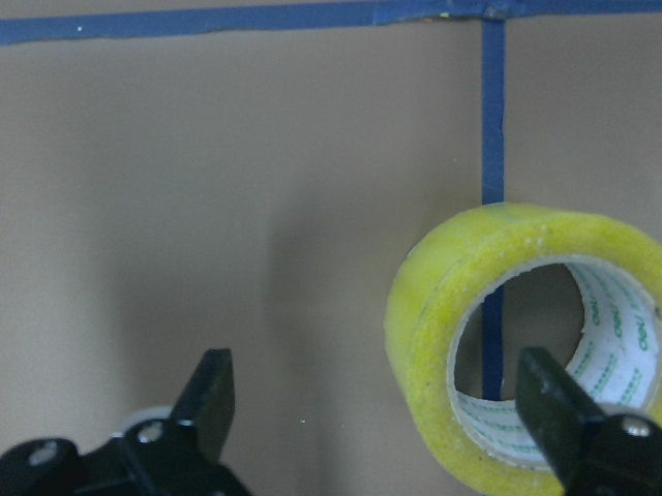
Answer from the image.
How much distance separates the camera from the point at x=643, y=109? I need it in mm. 209mm
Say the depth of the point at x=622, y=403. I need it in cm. 19cm
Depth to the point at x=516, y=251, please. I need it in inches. 6in
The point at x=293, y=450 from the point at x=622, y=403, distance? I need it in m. 0.14m
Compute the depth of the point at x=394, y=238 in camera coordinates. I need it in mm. 213mm
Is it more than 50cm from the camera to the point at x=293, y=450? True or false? False
